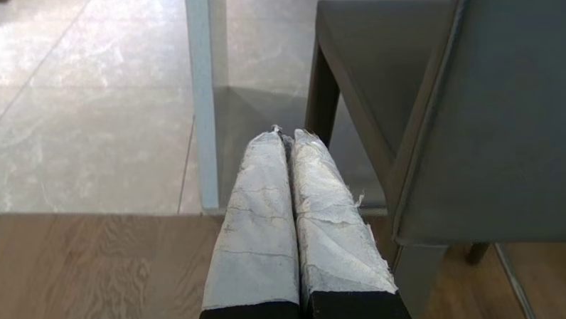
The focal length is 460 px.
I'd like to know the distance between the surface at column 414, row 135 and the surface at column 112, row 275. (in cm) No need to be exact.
82
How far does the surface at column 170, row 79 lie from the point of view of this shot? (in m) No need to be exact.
1.60
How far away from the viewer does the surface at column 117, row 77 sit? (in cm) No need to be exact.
159
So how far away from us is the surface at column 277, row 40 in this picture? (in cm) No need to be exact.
189
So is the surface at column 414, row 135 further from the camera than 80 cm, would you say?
no
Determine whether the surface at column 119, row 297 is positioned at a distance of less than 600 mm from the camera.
no
